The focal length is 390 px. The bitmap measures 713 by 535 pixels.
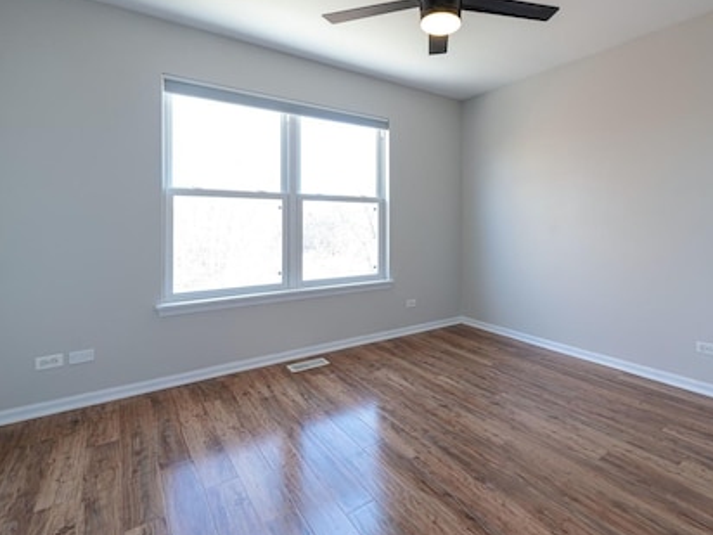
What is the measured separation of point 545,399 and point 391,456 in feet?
4.14

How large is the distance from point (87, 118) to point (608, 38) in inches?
156

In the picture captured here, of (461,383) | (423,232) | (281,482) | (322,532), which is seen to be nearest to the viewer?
(322,532)

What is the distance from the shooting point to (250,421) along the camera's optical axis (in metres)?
2.78

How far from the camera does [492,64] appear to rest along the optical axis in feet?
11.2

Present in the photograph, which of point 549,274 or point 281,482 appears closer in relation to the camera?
point 281,482

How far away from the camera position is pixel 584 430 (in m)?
2.28

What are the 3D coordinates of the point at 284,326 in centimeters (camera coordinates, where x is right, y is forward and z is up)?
(-58, 382, -51)

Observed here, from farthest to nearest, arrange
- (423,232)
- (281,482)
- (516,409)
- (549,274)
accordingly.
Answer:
(423,232) → (549,274) → (516,409) → (281,482)

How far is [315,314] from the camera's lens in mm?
3966

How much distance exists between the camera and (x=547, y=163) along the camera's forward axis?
358cm

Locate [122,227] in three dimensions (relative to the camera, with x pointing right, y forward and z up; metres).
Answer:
(-1.61, 3.17, 0.32)

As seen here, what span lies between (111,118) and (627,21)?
3.83 meters

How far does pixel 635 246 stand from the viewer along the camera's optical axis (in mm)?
2873

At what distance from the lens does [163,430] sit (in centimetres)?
275

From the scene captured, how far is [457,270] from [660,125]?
272 cm

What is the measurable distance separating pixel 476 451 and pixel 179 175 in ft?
9.68

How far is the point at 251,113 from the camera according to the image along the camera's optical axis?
357 centimetres

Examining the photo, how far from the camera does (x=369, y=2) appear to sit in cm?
257

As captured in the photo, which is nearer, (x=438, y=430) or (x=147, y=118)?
(x=438, y=430)

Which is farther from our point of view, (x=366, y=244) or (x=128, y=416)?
(x=366, y=244)

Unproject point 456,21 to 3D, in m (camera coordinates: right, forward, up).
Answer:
(0.54, 1.89, 1.30)

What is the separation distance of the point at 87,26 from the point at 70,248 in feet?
4.98
